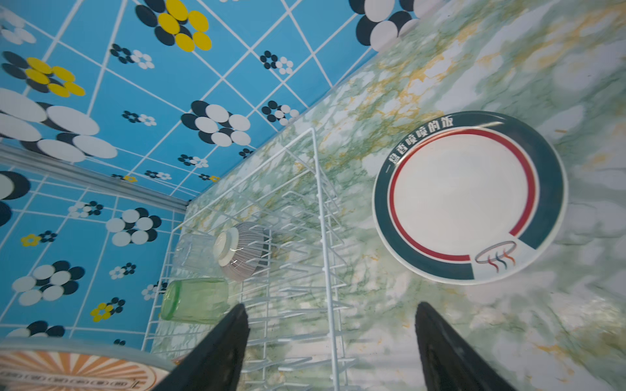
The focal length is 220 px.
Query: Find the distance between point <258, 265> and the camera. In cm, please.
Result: About 42 centimeters.
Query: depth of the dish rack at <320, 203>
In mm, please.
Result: About 237 millimeters.
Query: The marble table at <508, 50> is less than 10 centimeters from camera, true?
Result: No.
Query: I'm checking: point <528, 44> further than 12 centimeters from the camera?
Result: Yes.
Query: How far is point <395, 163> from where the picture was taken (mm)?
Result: About 294 millimeters.
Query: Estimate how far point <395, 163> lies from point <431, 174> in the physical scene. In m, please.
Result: About 0.05 meters.
